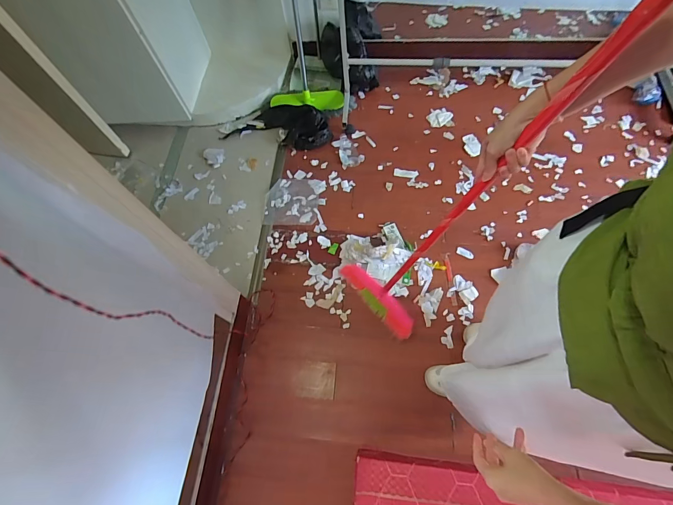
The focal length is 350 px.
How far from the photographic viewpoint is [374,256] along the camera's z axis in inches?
52.71

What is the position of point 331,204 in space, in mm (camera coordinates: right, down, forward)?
(-23, -206, 1482)

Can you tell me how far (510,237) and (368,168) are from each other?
0.655 meters

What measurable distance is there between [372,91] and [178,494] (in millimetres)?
1737

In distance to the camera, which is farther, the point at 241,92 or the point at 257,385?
the point at 241,92

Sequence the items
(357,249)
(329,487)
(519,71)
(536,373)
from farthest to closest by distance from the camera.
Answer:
(519,71) > (357,249) > (329,487) > (536,373)

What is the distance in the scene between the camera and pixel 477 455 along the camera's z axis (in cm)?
52.8

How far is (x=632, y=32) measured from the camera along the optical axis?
356 mm

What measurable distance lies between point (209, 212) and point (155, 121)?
1.786ft

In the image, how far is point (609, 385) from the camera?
39.8 centimetres

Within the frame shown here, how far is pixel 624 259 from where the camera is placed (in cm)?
38.0

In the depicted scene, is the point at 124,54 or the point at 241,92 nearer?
the point at 124,54

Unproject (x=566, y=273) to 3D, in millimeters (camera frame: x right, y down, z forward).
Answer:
(307, 28, 462)

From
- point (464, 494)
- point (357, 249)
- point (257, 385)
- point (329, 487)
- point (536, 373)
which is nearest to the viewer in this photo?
point (536, 373)

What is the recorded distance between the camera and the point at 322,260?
138.9 cm

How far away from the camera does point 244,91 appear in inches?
68.74

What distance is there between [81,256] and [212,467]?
880 millimetres

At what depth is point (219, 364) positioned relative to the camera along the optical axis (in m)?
1.184

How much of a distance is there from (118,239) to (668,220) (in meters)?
0.735

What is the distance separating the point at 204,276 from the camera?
0.951 metres

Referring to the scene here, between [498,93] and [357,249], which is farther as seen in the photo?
[498,93]

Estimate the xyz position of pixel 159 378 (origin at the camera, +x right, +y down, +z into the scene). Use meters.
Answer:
(-0.517, 0.368, 1.010)

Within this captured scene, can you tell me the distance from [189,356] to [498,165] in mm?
964
